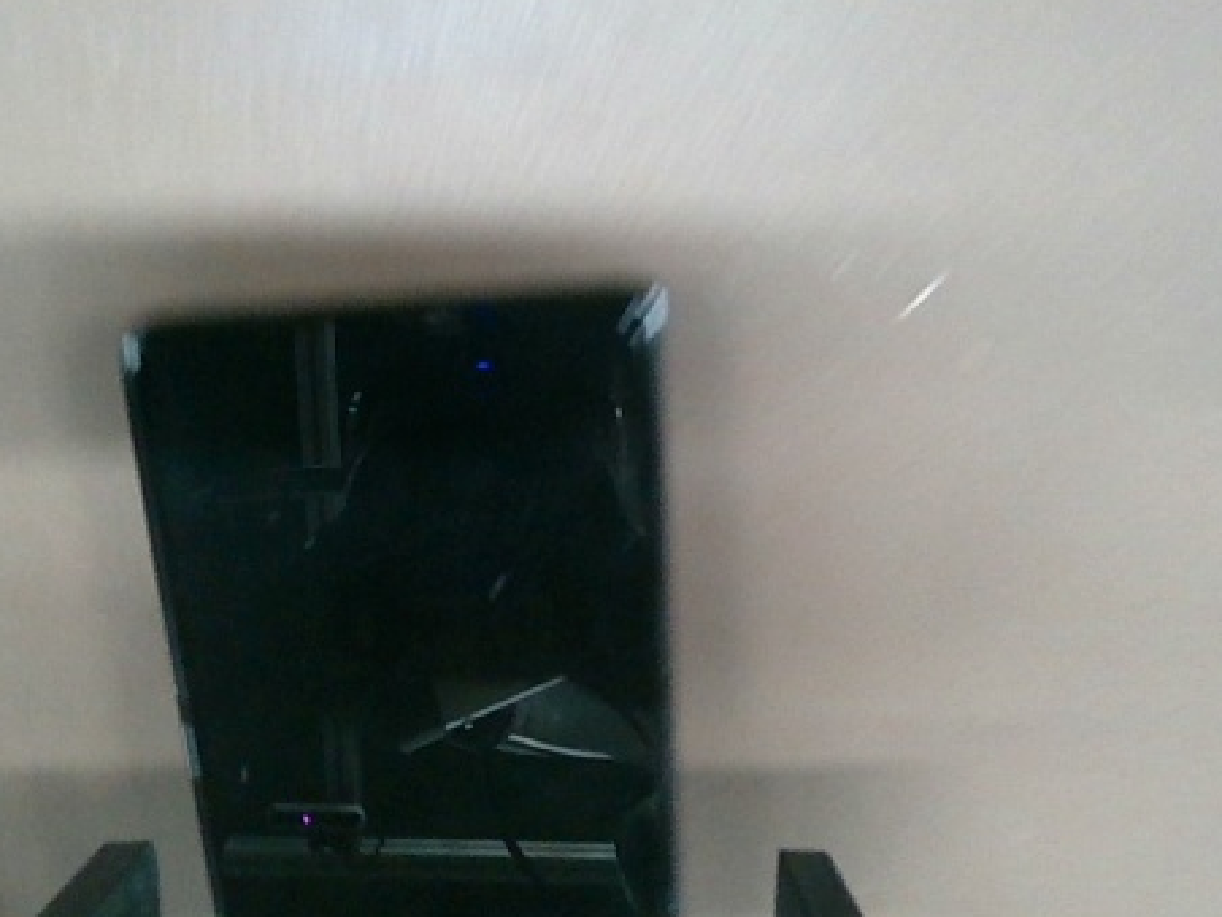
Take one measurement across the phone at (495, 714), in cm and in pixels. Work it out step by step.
Actual size ≈ 7.1 cm
Edge pixels: (183, 720), (670, 711)
Size in pixels = √((670 − 183)² + (720 − 711)²) = 487 px
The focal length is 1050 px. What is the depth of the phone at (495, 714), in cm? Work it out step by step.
Depth = focal length × actual size / size in pixels = 1050 × 7.1 / 487 = 15.3 cm
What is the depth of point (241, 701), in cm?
15.0
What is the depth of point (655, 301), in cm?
14.2
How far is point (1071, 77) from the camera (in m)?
0.141
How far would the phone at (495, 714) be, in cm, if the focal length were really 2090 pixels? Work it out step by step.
Depth = focal length × actual size / size in pixels = 2090 × 7.1 / 487 = 30.5 cm
